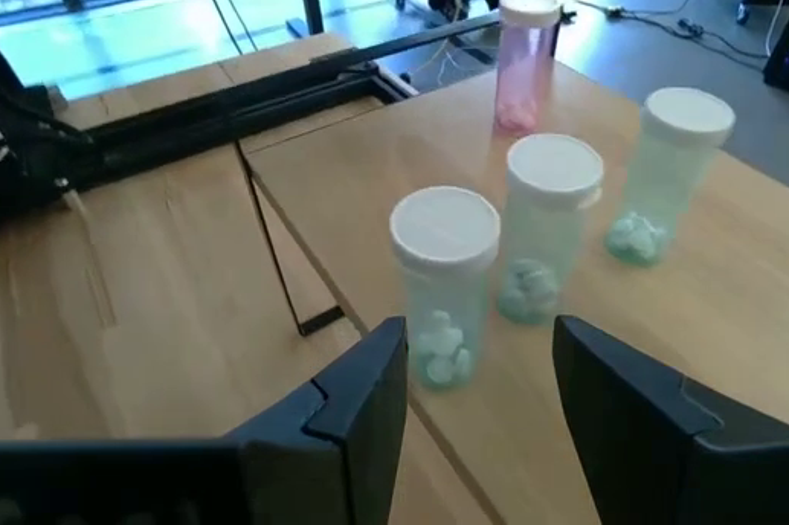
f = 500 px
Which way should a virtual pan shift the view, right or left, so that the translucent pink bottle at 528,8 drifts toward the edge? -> left
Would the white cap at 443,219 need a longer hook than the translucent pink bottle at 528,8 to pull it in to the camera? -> no
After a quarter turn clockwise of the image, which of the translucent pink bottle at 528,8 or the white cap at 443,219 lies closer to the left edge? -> the white cap
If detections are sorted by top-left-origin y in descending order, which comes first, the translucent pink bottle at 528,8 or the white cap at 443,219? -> the white cap
